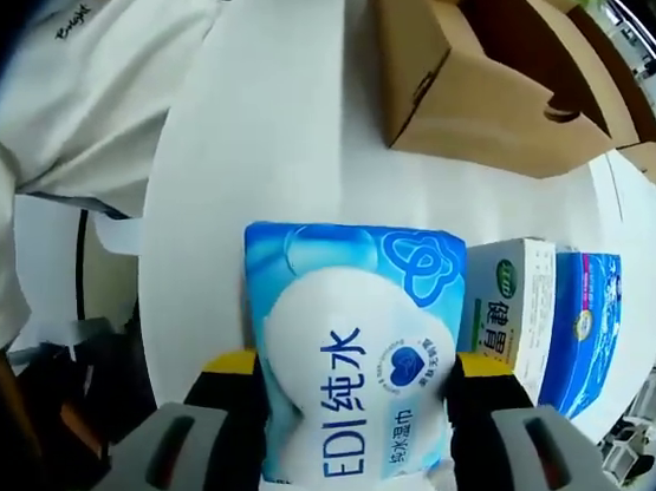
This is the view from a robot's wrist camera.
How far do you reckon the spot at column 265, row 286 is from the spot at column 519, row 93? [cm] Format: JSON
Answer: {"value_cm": 13.7}
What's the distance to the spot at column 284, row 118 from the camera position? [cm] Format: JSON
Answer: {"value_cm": 15.8}
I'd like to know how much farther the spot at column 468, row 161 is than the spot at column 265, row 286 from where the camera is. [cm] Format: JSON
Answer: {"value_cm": 8.4}
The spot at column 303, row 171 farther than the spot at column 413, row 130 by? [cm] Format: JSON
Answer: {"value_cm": 2.4}
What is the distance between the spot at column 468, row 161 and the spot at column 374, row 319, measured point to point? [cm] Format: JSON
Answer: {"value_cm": 15.4}
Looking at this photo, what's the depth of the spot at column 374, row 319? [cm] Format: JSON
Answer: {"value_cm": 7.0}
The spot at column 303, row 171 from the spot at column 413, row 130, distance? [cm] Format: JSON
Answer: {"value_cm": 7.3}
